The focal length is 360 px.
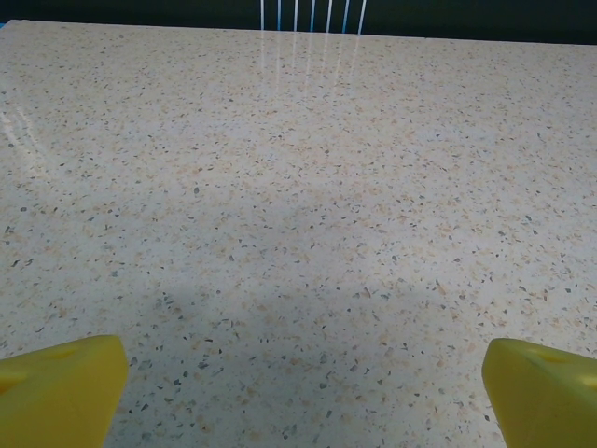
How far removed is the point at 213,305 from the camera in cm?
17.9

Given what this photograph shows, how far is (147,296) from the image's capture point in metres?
0.180

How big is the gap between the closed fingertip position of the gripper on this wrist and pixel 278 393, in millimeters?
73

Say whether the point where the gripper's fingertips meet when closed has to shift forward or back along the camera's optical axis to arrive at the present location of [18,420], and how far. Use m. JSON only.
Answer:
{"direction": "back", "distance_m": 0.032}

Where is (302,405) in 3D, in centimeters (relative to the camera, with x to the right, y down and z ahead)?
(0.2, 7.6, 15.2)

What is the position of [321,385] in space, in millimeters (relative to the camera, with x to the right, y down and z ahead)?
(10, 70, 158)

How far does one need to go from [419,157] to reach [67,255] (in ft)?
0.762

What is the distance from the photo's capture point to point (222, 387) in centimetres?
15.4

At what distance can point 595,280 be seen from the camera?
7.95 inches

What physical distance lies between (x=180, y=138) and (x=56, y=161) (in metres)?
0.081

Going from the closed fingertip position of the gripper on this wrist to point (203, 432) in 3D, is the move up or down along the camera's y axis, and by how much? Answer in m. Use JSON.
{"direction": "down", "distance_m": 0.049}

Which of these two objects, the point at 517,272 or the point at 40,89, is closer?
the point at 517,272

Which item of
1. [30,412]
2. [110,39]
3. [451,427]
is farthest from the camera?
[110,39]

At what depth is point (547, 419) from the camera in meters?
0.070

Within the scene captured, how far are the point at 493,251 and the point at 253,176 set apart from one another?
154 millimetres

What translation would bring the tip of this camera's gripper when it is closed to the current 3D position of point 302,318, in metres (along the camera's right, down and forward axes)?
(0.001, 0.012, 0.084)

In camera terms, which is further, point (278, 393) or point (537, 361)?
point (278, 393)

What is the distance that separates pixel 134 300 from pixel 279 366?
0.257ft

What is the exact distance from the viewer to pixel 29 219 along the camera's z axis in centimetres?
20.6

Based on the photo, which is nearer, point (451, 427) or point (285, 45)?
point (451, 427)

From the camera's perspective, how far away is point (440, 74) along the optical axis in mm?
349

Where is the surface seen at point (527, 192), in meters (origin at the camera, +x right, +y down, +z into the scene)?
(0.156, -0.021, 0.246)

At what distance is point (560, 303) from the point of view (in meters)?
0.191

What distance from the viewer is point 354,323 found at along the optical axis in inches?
6.98

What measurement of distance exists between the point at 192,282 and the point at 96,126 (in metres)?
0.159

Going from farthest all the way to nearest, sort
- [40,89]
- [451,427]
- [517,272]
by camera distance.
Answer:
1. [40,89]
2. [517,272]
3. [451,427]

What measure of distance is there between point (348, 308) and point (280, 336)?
37 mm
